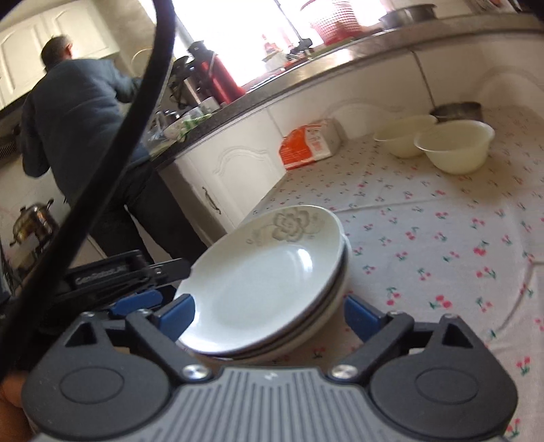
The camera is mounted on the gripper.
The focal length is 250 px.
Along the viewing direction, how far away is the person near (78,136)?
0.544 metres.
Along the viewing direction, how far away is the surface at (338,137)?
0.488 metres.
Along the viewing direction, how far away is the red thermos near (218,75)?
0.857 metres.
